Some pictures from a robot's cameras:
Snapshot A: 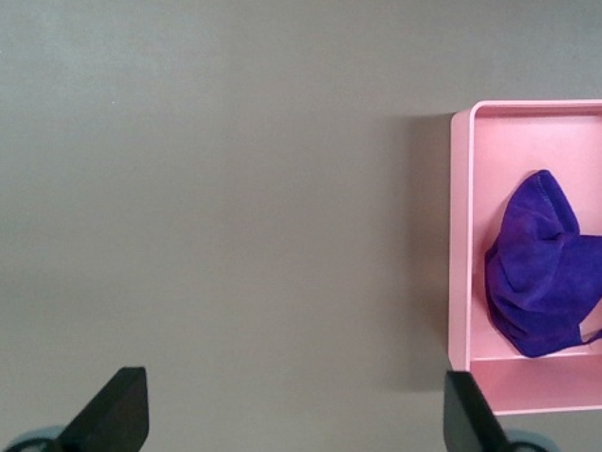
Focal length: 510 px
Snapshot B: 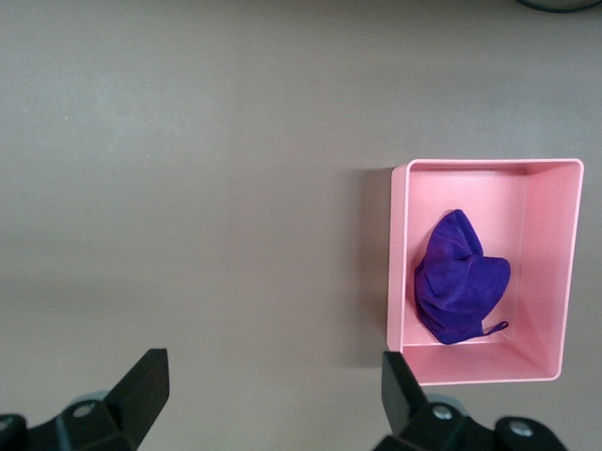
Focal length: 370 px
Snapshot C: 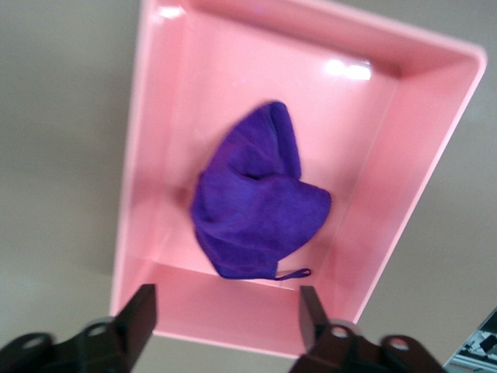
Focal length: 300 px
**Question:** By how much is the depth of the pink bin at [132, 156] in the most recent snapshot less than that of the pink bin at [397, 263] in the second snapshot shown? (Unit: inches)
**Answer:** 11.7 inches

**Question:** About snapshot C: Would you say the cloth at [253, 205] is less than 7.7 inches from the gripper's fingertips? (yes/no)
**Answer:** yes

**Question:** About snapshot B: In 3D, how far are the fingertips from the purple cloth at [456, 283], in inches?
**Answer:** 17.7 inches

